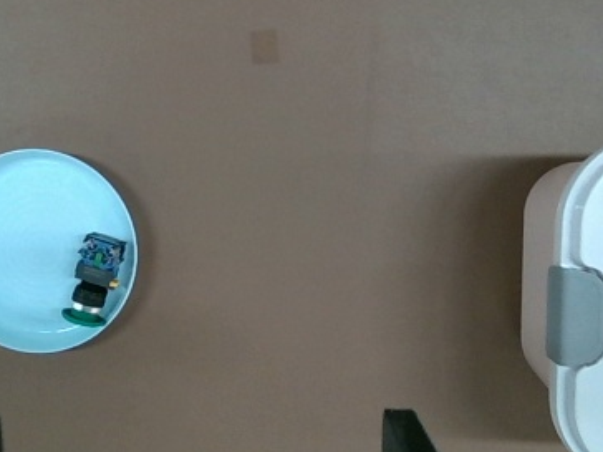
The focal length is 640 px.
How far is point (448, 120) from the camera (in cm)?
56.3
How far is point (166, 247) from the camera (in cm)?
58.5
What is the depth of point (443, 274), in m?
0.571
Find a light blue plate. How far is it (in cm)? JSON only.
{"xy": [2, 275], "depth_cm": 59.2}
